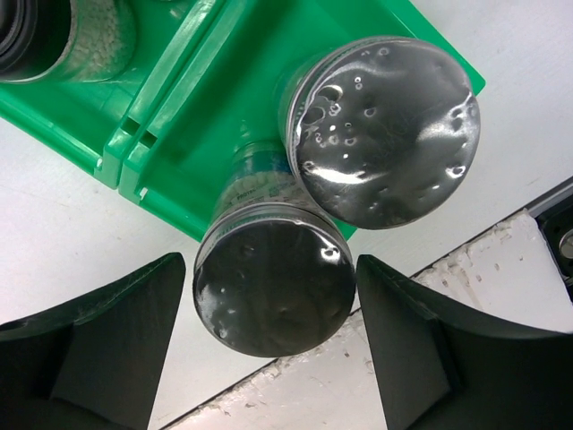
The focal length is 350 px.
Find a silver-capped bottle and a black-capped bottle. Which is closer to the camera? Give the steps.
Silver-capped bottle: at (274, 291), depth ≈ 11.4 cm
Black-capped bottle: at (85, 40), depth ≈ 15.4 cm
Depths: 11.4 < 15.4
Closer: silver-capped bottle
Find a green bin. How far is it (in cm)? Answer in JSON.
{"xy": [179, 117], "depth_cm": 16.8}
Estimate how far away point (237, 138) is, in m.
0.24
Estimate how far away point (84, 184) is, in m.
0.25
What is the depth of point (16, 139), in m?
0.24
